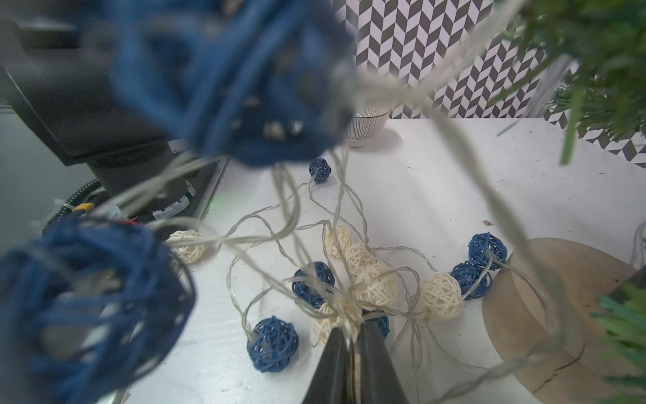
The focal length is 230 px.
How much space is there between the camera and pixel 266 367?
149 millimetres

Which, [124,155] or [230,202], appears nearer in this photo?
[124,155]

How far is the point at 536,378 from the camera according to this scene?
14.4cm

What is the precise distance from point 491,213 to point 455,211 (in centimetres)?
4.3

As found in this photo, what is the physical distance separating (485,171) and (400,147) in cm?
14.2

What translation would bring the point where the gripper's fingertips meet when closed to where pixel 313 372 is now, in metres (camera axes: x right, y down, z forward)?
(-0.016, 0.056, 0.062)

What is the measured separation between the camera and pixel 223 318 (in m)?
0.178

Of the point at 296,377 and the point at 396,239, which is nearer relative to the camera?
the point at 296,377

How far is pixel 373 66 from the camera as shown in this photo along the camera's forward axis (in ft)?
1.631

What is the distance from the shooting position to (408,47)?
48.6 centimetres

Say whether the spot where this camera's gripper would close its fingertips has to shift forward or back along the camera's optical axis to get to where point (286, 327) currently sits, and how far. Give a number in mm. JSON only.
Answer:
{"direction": "forward", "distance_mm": 65}

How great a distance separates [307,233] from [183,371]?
0.477 feet

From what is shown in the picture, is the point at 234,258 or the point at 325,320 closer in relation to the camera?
the point at 325,320

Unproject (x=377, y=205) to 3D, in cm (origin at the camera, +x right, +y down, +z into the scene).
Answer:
(6.1, -0.1, 28.9)

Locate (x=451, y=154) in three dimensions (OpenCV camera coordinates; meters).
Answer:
(0.217, -0.086, 0.404)

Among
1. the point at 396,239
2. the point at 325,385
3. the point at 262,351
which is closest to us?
the point at 325,385

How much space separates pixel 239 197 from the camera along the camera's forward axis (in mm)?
288

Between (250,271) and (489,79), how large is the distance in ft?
2.180

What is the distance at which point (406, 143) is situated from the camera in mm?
437

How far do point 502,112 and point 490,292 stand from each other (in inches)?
24.09

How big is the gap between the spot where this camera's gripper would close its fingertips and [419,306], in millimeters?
113

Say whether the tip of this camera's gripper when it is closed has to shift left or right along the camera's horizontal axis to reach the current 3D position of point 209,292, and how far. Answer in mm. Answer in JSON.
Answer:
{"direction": "left", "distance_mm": 107}

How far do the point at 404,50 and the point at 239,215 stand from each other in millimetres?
477

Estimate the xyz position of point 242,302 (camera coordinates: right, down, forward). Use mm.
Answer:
(-71, 74, 185)

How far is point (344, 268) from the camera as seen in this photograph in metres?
0.206

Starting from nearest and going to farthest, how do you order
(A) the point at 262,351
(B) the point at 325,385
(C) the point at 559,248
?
(B) the point at 325,385
(A) the point at 262,351
(C) the point at 559,248

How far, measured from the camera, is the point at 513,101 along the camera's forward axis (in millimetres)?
584
